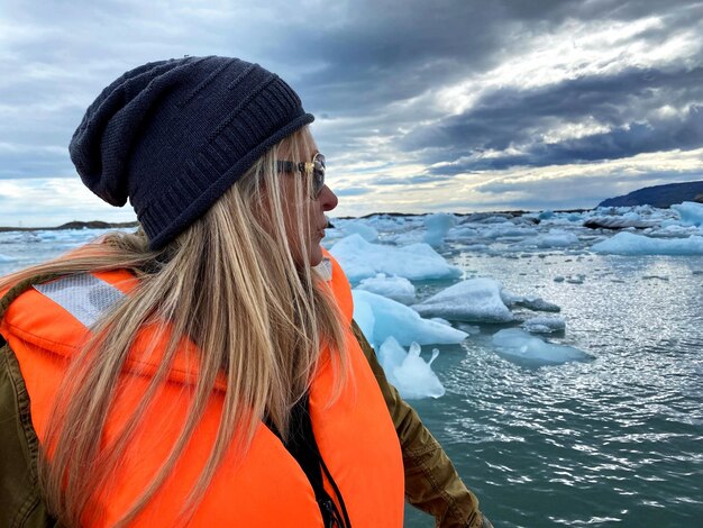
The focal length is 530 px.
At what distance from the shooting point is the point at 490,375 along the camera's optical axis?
3.71 meters

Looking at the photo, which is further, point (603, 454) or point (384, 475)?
point (603, 454)

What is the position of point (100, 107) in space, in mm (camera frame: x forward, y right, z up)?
(1010, -475, 296)

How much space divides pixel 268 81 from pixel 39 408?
0.72 meters

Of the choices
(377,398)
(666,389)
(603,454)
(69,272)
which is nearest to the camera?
(69,272)

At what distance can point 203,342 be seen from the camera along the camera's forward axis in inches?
34.5

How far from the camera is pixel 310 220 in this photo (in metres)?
1.08

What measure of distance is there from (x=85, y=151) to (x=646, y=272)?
8999 millimetres

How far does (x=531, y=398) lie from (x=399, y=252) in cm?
655

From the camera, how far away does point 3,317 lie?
0.82 metres

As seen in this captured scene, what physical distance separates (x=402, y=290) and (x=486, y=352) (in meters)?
2.81

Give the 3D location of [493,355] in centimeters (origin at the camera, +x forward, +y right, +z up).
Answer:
(420, 112, -72)

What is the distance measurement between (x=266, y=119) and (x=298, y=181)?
0.13 m

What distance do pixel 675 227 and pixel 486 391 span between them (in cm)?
1762

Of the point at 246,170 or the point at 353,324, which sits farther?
the point at 353,324

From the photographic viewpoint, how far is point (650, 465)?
2.40 metres

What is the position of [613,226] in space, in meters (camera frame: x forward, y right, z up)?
(23.47, 11.53, 1.65)

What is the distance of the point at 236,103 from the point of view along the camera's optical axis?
3.34 feet

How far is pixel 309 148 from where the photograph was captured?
1112 mm

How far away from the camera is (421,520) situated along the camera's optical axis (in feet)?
6.93

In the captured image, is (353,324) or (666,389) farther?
(666,389)

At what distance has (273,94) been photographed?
106 centimetres

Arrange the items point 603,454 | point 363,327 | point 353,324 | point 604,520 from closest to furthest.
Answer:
1. point 353,324
2. point 604,520
3. point 603,454
4. point 363,327
